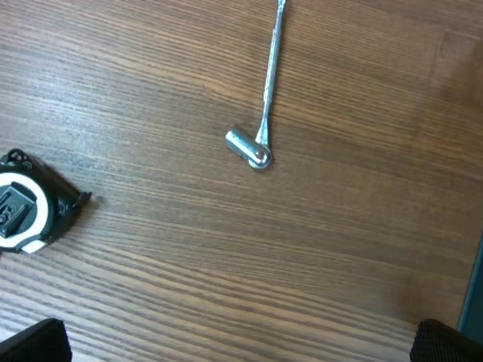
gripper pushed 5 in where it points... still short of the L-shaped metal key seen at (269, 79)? yes
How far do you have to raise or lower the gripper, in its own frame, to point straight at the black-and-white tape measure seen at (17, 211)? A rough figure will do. down 1 in
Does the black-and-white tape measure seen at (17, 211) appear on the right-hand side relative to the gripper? no
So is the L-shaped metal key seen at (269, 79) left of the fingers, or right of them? right
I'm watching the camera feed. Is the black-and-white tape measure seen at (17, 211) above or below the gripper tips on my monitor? above
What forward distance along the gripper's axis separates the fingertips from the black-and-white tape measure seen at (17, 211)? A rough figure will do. approximately 5 in
